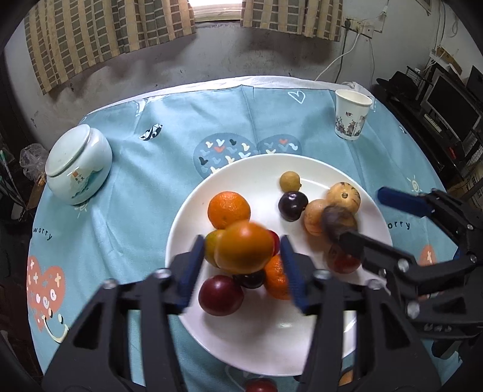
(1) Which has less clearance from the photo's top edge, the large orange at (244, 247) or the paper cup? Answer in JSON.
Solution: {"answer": "the paper cup"}
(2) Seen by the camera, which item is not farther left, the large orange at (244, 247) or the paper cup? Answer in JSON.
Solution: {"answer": "the paper cup"}
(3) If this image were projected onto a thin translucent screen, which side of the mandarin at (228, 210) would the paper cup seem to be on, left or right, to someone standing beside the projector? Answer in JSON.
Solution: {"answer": "right"}
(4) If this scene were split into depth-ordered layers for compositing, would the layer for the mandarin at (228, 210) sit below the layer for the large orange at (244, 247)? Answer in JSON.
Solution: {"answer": "yes"}
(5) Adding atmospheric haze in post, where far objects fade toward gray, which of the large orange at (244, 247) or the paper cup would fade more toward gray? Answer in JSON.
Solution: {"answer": "the paper cup"}
